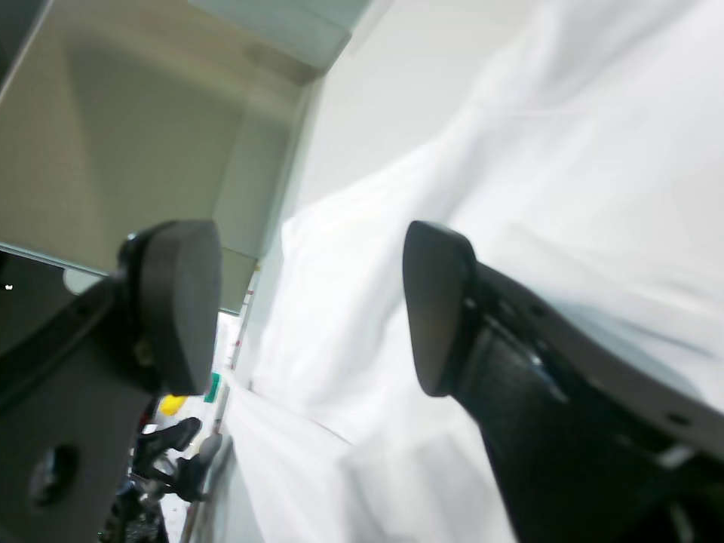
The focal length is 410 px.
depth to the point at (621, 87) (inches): 6.3
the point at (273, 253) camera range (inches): 23.7
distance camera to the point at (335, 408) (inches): 10.8
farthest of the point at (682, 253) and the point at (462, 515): point at (462, 515)
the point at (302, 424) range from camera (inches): 12.2
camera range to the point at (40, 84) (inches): 22.8
